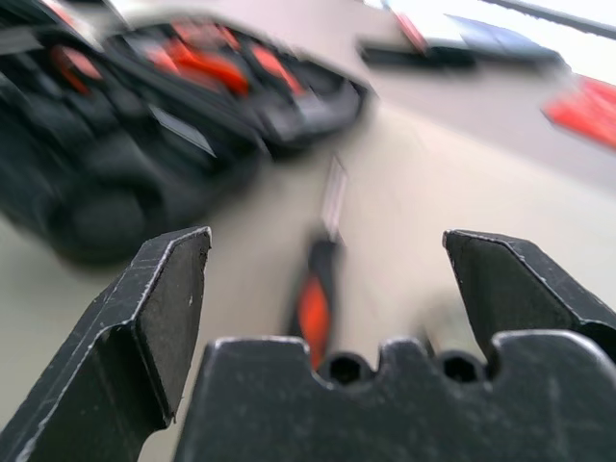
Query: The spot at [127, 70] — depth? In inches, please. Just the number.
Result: 11.7
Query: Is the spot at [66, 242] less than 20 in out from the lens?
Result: yes
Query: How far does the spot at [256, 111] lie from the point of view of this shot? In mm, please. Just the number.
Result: 285
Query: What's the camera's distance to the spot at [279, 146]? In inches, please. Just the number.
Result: 10.7
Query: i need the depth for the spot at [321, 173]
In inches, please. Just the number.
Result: 11.1
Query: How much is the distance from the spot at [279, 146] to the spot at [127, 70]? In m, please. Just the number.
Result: 0.140
